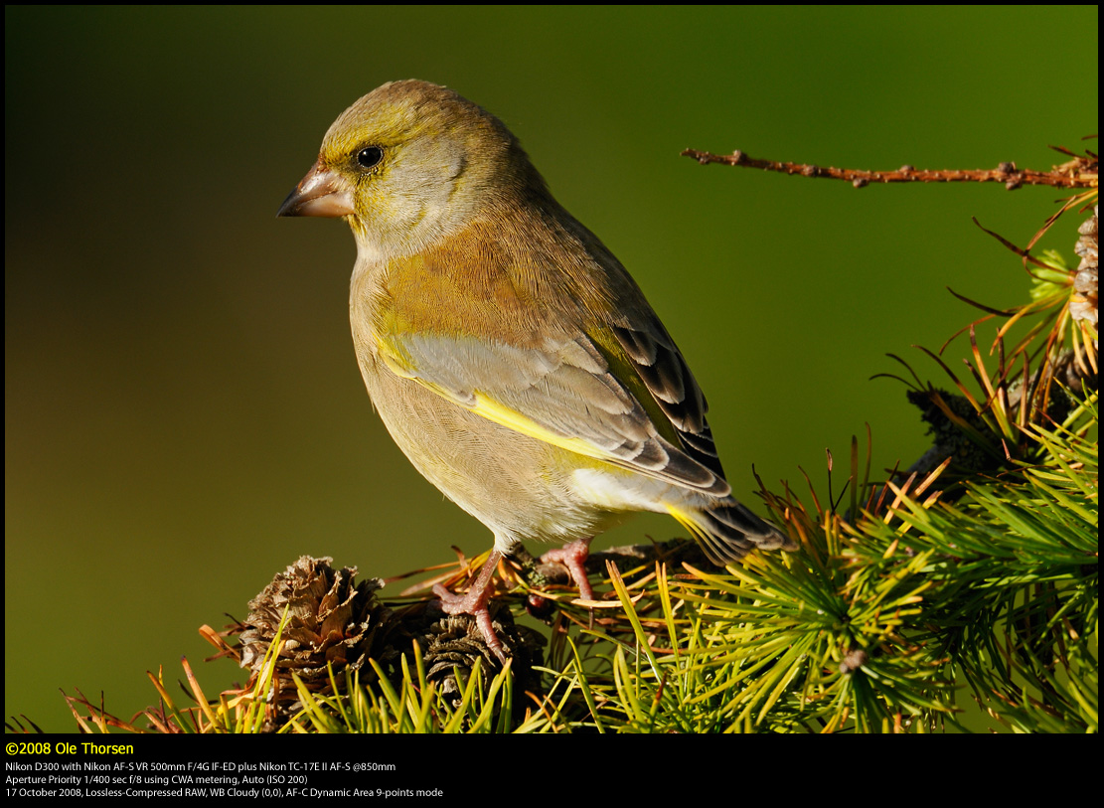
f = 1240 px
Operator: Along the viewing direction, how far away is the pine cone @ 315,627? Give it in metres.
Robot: around 0.209 m
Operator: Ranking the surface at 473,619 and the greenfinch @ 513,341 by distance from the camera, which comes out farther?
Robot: the greenfinch @ 513,341
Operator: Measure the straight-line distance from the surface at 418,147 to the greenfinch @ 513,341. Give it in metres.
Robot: around 0.074 m
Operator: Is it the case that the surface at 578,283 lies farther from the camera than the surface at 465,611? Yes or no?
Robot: yes
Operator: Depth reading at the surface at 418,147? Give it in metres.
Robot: around 0.319 m
